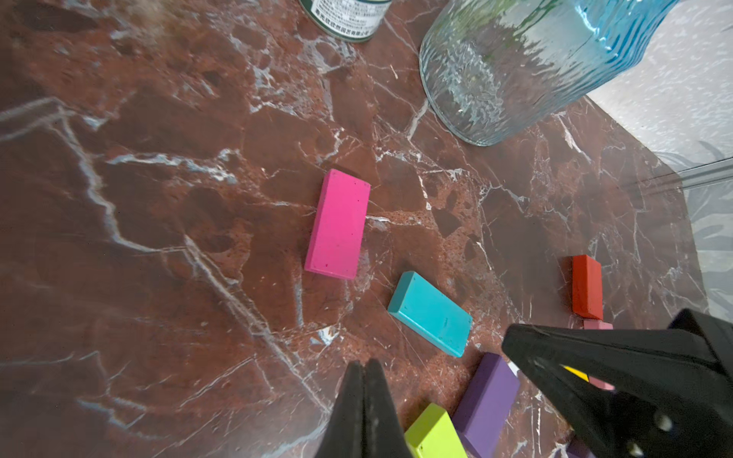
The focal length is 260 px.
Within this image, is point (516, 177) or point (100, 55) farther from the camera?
point (516, 177)

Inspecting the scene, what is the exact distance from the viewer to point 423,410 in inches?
6.88

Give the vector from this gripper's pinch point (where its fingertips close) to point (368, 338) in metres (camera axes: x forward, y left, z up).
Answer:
(0.071, -0.002, -0.016)

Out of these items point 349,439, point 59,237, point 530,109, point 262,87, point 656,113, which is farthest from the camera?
point 656,113

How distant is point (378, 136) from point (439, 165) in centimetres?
6.2

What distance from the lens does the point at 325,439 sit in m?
0.063

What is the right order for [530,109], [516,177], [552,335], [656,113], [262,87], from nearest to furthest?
[552,335]
[262,87]
[530,109]
[516,177]
[656,113]

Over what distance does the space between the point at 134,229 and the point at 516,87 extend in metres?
0.248

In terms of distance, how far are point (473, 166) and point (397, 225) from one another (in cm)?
10.8

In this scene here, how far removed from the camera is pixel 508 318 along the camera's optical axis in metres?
0.228

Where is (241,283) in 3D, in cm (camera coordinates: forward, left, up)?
(13.9, 6.6, -2.8)

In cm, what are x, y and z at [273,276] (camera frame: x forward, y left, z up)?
(14.7, 5.2, -2.6)

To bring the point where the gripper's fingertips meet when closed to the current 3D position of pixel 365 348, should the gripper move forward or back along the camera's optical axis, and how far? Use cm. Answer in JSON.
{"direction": "forward", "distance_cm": 6.9}

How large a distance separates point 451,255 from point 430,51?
6.42 inches

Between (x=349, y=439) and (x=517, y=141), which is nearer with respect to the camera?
(x=349, y=439)

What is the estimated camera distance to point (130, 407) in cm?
11.1

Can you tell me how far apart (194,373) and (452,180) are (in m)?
0.218

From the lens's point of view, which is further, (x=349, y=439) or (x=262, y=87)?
(x=262, y=87)

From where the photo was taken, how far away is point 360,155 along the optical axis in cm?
18.9

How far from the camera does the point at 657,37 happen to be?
35.3 cm

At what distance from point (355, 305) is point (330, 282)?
0.022 m

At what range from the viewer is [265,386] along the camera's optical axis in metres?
0.135

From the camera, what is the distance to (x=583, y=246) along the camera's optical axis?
311 mm

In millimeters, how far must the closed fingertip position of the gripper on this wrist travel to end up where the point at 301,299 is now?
68

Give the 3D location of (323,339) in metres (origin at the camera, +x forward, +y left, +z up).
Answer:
(0.153, 0.025, -0.062)

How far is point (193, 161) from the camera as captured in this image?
13.9 cm

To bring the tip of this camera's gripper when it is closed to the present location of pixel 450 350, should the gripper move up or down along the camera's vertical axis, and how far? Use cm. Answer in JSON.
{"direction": "down", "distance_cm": 2.8}
